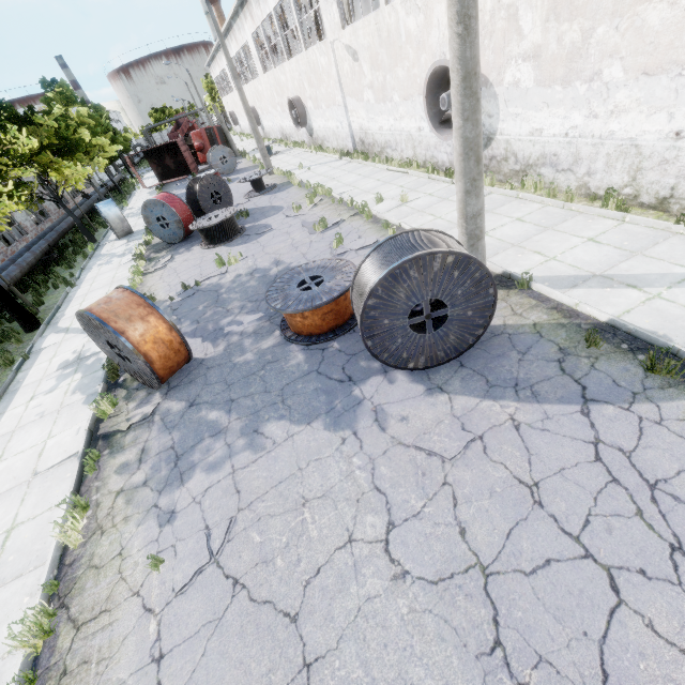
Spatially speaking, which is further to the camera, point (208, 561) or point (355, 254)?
point (355, 254)

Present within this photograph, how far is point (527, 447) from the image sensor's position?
169 inches

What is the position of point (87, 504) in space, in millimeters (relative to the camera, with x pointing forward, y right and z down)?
(5391, -4018, 2552)

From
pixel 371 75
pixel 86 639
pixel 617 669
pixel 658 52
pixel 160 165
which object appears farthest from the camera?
pixel 160 165

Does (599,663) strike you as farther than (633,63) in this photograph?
No

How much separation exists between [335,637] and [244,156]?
37.4 meters

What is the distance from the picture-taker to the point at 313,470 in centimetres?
487

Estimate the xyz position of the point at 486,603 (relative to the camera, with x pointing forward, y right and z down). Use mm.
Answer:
(3268, 1373, 2486)

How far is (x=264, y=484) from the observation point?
491 cm

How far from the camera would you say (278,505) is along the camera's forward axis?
181 inches

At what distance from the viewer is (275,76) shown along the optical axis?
26.9 meters

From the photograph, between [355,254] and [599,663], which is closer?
[599,663]

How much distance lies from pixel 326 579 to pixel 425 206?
1074 centimetres

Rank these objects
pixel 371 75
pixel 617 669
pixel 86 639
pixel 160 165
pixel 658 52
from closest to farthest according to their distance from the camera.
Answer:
pixel 617 669, pixel 86 639, pixel 658 52, pixel 371 75, pixel 160 165

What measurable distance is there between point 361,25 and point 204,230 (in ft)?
34.8

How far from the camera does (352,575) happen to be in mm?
3744

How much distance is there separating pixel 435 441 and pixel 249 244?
36.0ft

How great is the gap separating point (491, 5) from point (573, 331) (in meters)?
9.04

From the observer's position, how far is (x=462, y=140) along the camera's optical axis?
5445mm

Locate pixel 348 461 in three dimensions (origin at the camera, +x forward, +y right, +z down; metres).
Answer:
(4.82, 0.08, 1.68)

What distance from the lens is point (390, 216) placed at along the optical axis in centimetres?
1141

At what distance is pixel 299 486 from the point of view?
474 cm

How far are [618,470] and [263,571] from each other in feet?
13.8
